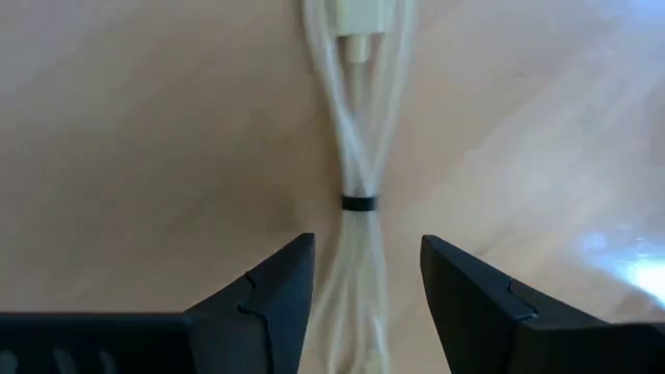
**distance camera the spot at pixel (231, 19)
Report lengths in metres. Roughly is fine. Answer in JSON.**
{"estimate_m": 0.09}

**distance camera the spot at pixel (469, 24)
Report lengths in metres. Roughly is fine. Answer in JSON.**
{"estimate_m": 0.12}

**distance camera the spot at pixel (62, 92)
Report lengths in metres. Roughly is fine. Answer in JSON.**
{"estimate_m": 0.08}

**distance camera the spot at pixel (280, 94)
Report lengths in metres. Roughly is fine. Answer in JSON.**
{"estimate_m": 0.10}

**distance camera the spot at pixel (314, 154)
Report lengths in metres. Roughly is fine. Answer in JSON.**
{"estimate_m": 0.11}

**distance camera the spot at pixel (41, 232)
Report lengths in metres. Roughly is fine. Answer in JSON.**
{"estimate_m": 0.09}

